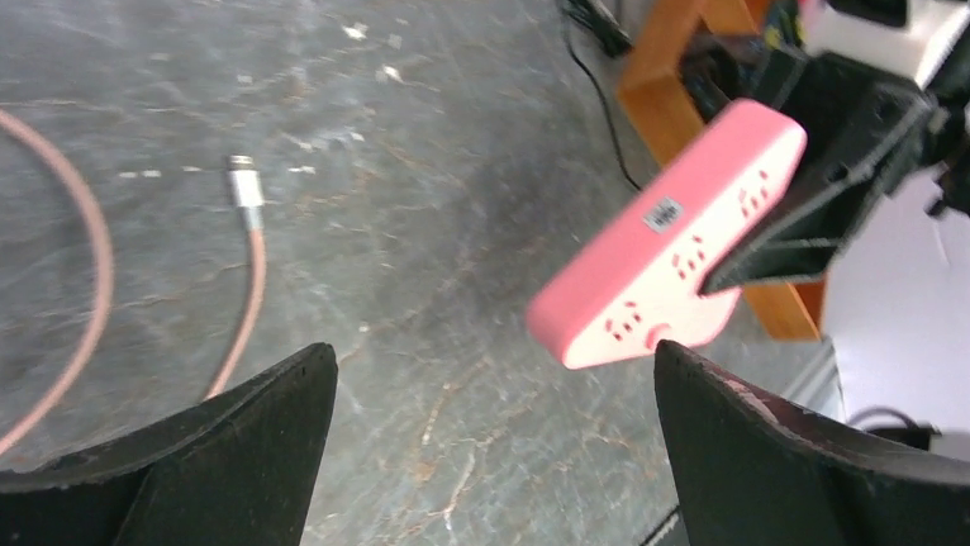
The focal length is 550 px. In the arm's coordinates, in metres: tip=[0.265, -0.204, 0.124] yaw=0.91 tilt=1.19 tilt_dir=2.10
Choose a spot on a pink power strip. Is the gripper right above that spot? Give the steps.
Pink power strip: at (619, 302)
Where the gripper would land: (310, 361)
Gap right in the image: about 0.098 m
Gap up in the image: about 0.024 m
Image right, in the arm's axes = (cos(yaw), sin(yaw)) = (cos(0.91), sin(0.91)) = (0.614, 0.790)
Image up, in the arm's axes = (-sin(yaw), cos(yaw)) = (-0.790, 0.614)
Move = gap right * image right + gap up * image up = 0.098 * (0.614, 0.790) + 0.024 * (-0.790, 0.614) = (0.041, 0.092) m
Target = tip + move = (0.265, -0.204) + (0.041, 0.092) = (0.306, -0.112) m
Distance to move = sqrt(0.041^2 + 0.092^2) = 0.101 m
Lined up (within 0.02 m)? 0.101 >= 0.02, so no
